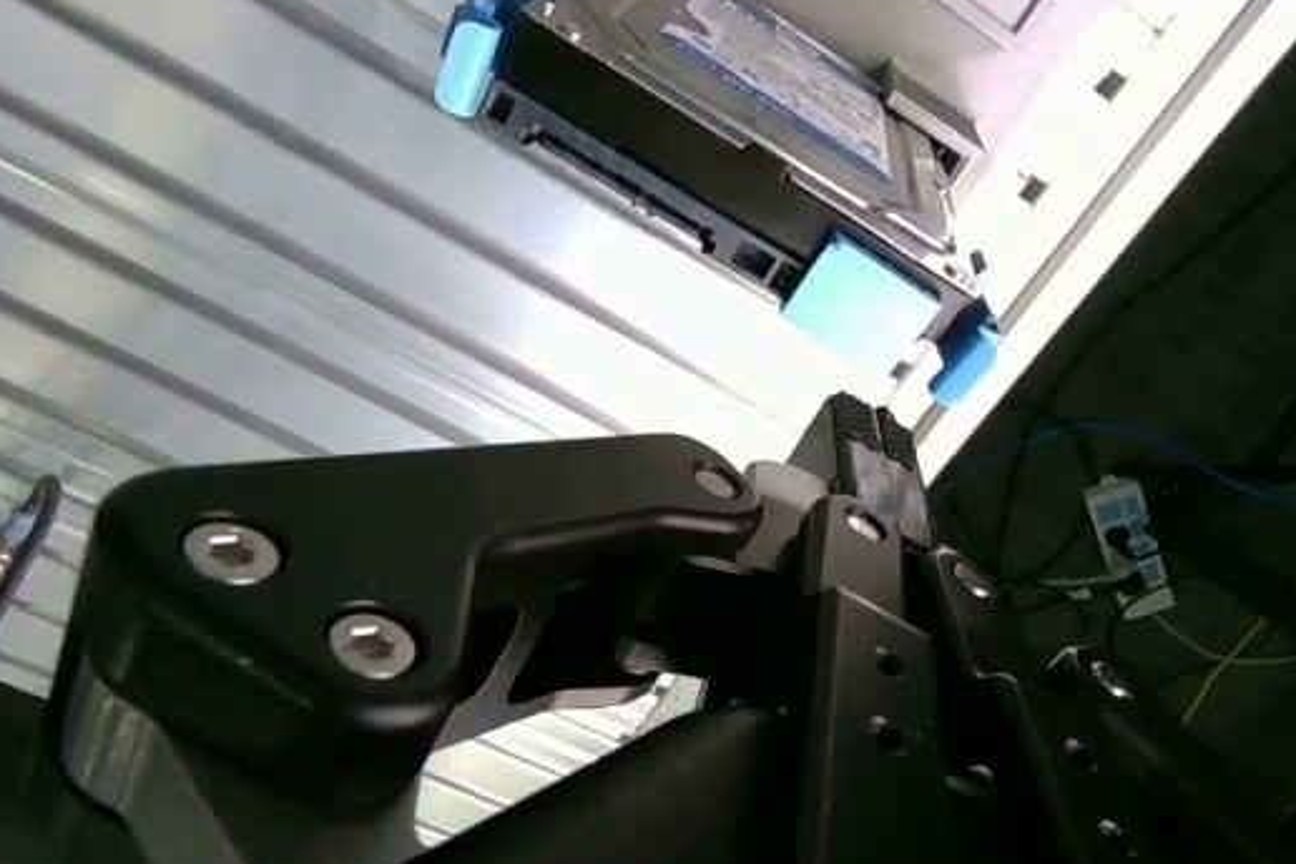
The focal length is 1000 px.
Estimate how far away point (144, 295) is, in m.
0.373
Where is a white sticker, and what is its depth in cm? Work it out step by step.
Pixel: (749, 46)
Edges: (689, 5), (887, 143)
Span in pixels = √((887 - 689)² + (143 - 5)²) = 241 px
Real span ≈ 5.9 cm
Depth = focal length · real span / span in pixels = 1000 · 5.9 / 241 = 24.5 cm
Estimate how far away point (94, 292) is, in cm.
37.3
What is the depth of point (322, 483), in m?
0.083
